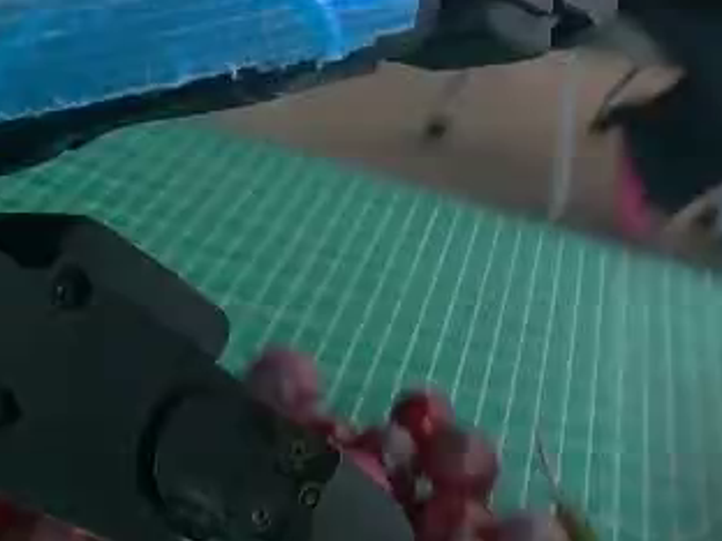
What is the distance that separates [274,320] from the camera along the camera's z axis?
0.328 m

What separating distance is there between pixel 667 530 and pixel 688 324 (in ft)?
0.420

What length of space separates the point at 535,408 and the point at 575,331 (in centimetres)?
5.5

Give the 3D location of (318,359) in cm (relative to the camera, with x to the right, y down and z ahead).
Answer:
(-1.4, 3.0, 31.6)

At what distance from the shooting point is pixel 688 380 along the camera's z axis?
351 millimetres

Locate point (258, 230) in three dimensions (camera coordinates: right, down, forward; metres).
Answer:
(-0.041, -0.017, 0.375)

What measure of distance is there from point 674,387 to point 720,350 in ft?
0.144

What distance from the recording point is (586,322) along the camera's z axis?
370 mm

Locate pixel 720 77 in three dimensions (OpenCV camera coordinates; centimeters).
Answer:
(61.3, -32.9, 149.1)

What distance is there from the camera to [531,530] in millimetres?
196

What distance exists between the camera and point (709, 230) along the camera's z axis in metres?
1.946

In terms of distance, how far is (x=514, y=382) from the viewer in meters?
0.327

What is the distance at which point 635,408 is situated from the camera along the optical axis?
330 mm

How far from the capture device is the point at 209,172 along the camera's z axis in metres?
0.406

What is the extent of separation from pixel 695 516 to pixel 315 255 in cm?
17.2

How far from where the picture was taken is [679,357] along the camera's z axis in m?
0.363

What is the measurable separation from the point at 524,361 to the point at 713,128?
1.350m
